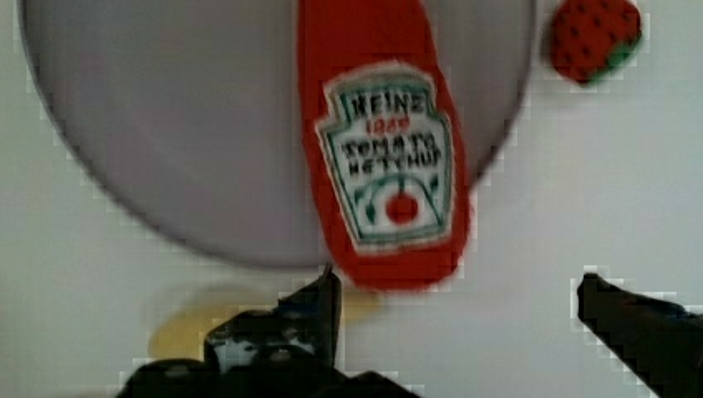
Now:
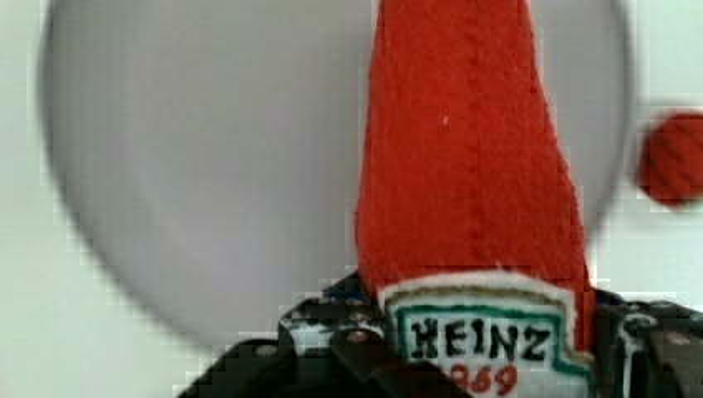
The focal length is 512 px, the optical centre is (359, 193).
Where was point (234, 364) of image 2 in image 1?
on the gripper
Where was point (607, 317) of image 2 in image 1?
on the gripper
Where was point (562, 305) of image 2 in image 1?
moved
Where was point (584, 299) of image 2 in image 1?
moved
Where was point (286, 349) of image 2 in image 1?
on the gripper
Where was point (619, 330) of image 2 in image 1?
on the gripper
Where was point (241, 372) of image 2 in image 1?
on the gripper
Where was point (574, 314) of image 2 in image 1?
moved
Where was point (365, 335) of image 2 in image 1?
on the gripper
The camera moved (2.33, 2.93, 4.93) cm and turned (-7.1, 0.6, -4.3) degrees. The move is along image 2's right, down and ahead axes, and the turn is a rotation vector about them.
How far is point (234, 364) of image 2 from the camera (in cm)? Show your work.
Match in image 1: it moves with the camera, so can't triangulate
Estimated depth ≈ 9.9 cm
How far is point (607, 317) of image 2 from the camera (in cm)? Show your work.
Match in image 1: it moves with the camera, so can't triangulate
Estimated depth ≈ 12.8 cm
